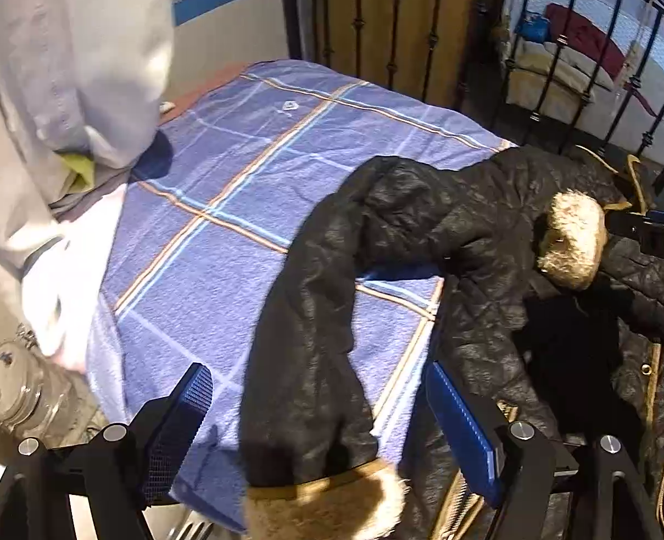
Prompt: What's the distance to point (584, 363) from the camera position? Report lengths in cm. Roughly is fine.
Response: The depth of point (584, 363) is 26 cm.

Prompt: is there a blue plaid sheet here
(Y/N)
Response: Y

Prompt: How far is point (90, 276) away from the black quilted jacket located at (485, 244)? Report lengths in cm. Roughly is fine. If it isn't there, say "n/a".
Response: Going straight from point (90, 276) to the black quilted jacket located at (485, 244) covers 46 cm.

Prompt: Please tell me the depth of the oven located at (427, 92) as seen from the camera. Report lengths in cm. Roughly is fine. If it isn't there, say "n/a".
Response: n/a

